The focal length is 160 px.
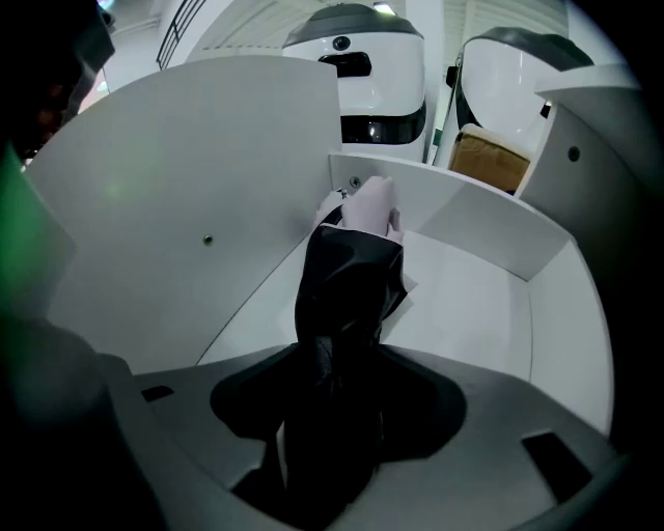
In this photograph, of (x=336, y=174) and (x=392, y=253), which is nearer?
(x=392, y=253)

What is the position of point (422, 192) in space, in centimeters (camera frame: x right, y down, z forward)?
(10.4, -8.6, 15.8)

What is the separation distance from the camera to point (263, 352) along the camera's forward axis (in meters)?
0.130

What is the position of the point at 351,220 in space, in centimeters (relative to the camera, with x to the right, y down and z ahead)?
(1.2, -3.0, 10.0)

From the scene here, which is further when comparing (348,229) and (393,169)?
(393,169)

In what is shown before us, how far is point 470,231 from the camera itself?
151mm

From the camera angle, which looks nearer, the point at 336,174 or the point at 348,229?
the point at 348,229

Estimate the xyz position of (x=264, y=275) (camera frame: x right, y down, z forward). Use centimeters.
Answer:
(-7.6, 1.0, 16.4)

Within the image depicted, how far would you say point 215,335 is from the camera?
0.128m

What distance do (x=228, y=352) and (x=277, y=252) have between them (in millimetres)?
114

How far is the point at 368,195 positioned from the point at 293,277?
11.1 centimetres

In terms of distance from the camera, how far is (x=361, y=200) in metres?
0.104

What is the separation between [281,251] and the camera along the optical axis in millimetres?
176

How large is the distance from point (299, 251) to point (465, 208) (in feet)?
0.666

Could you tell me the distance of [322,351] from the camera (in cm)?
9.2

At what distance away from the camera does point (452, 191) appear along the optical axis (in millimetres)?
139

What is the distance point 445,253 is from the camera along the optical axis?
166 millimetres

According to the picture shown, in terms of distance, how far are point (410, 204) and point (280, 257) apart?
0.170 metres

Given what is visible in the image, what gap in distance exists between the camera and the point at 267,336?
0.422ft

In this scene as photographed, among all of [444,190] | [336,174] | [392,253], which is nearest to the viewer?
[392,253]

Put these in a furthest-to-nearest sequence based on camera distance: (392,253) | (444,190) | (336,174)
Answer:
(336,174)
(444,190)
(392,253)

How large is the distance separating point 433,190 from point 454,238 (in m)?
0.066

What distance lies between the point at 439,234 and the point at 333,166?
6.52 inches
